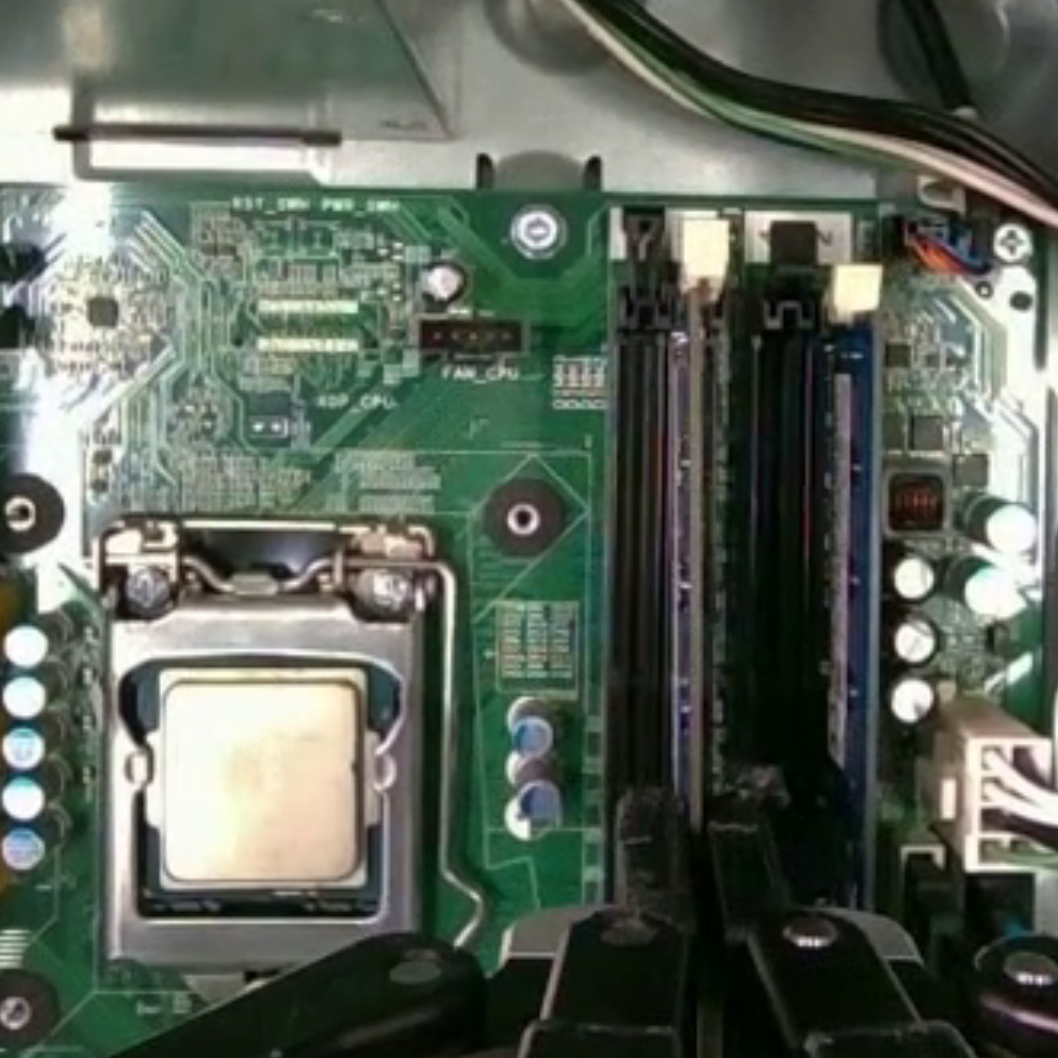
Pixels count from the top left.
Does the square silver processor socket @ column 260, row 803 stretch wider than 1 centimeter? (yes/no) yes
